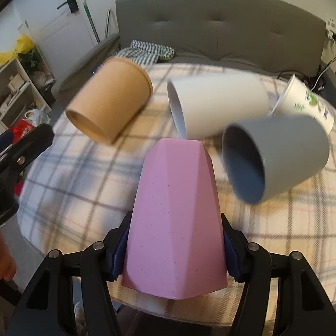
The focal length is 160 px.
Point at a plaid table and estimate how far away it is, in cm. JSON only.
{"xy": [72, 186], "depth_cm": 17.2}
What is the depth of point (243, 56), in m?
0.598
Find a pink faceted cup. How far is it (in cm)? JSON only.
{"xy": [176, 214], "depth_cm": 8.2}
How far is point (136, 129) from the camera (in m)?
0.200
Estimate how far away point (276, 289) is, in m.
0.099
